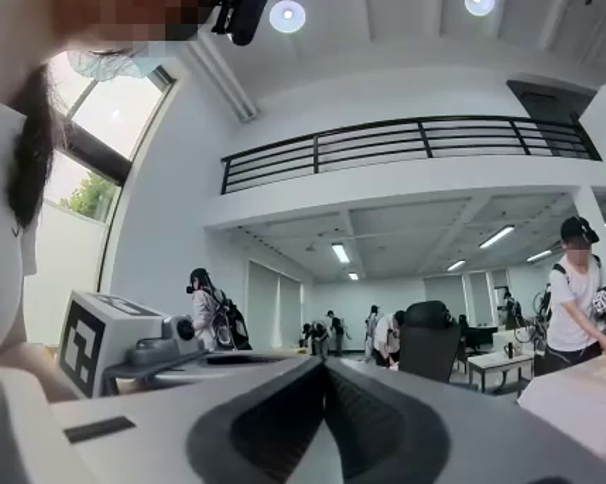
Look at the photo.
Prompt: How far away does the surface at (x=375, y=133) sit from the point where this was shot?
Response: From the look of it, the surface at (x=375, y=133) is 2.9 m from the camera.

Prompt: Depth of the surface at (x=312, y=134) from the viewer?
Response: The surface at (x=312, y=134) appears at a camera distance of 3.2 m.

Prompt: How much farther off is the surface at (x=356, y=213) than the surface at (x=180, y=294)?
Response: The camera's distance to the surface at (x=356, y=213) is greater than its distance to the surface at (x=180, y=294) by 0.7 m.

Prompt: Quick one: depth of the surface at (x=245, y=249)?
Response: The distance from the camera to the surface at (x=245, y=249) is 4.0 m.

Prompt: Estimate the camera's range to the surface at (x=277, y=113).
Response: The surface at (x=277, y=113) lies at roughly 3.7 m from the camera.

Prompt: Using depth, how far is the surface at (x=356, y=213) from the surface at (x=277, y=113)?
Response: Straight-line distance, the surface at (x=356, y=213) to the surface at (x=277, y=113): 2.4 m.

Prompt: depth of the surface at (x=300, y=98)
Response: From the look of it, the surface at (x=300, y=98) is 3.6 m from the camera.

